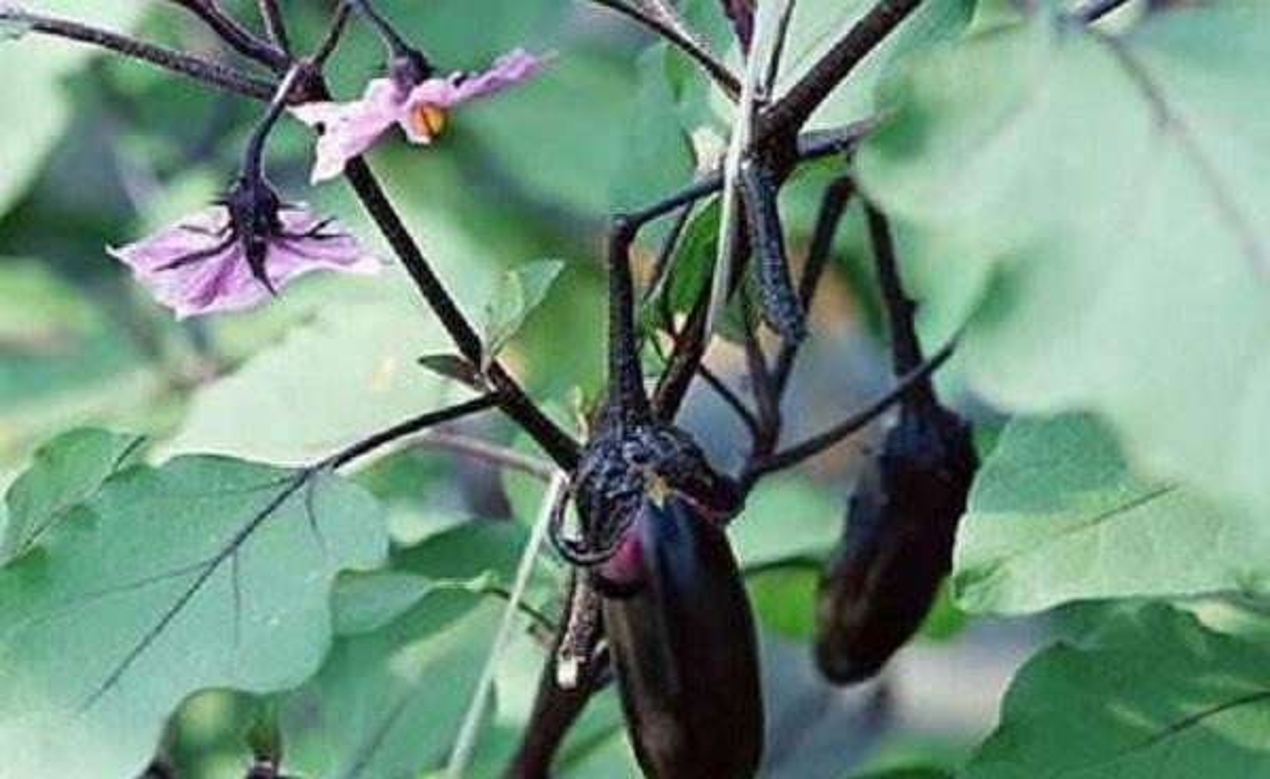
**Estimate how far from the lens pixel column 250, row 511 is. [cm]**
Roughly 98.9 cm

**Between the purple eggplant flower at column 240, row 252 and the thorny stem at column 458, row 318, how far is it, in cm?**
Roughly 4.7 cm

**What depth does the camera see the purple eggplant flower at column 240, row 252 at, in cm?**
Roughly 96.4 cm

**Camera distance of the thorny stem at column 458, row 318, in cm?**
Roughly 95.8 cm

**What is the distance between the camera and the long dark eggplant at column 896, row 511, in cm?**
Roughly 112.3 cm

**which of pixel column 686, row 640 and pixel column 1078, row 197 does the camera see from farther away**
Pixel column 686, row 640

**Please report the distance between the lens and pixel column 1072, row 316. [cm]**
Roughly 80.1 cm

